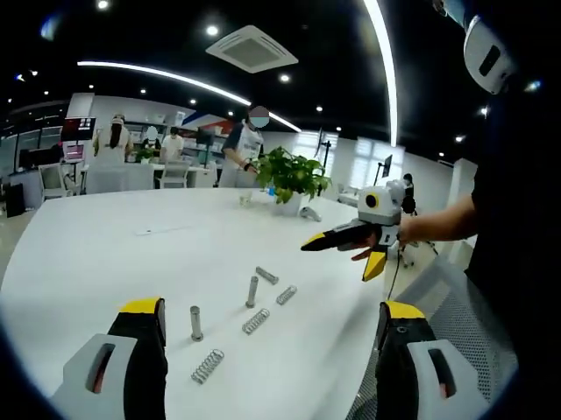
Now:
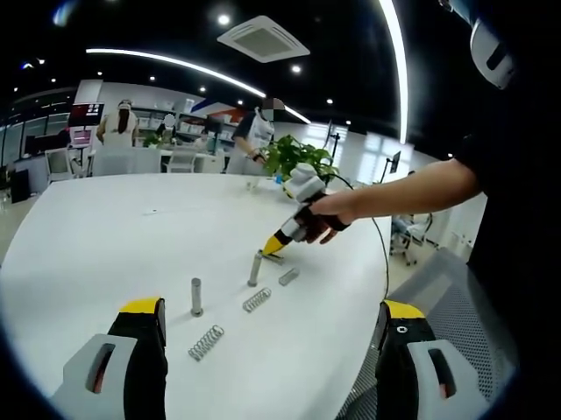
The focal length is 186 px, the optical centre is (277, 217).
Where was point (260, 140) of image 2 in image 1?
[250, 151]
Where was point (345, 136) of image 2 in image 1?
[336, 143]
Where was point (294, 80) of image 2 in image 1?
[282, 89]
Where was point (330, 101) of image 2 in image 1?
[319, 108]
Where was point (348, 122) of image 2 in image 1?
[338, 129]
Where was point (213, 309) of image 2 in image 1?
[213, 333]
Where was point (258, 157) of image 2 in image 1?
[248, 166]
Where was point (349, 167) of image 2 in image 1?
[341, 173]
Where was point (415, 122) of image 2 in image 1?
[405, 125]
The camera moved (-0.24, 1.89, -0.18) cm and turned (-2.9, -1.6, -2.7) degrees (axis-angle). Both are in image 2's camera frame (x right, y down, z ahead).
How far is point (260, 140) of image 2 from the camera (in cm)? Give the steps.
In image 1: (250, 151)
Lens distortion: small
Corrected for the turn = (250, 151) rotated by (2.9, 1.6, 2.7) degrees = (258, 139)
Disparity in x = 258 - 260 = -2 px, too small to triangulate
Depth ≈ 150.7 cm
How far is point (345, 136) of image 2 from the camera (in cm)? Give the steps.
In image 1: (336, 143)
Lens distortion: too large to triangulate
Depth ≈ 473.8 cm
